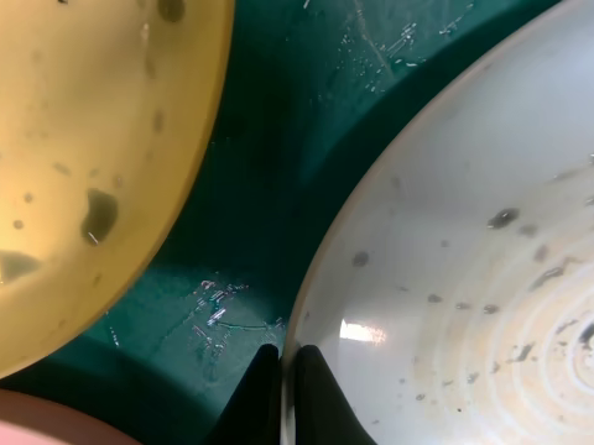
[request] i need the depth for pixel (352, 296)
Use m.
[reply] 0.100
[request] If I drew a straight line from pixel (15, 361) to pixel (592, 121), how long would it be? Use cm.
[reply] 13.6
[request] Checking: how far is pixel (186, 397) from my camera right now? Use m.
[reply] 0.115
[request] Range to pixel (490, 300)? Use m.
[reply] 0.101
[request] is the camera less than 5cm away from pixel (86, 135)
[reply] No.
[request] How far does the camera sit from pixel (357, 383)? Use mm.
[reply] 108
